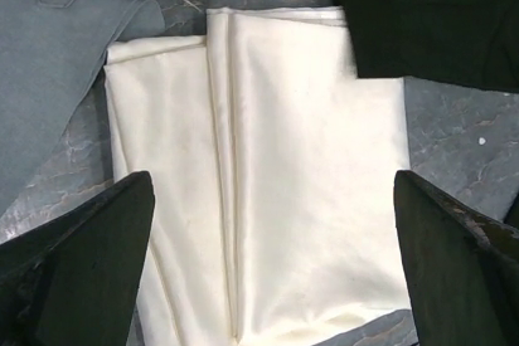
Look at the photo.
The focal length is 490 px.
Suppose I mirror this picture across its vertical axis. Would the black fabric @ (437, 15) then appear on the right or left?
left
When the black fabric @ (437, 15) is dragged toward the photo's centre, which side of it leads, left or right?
left
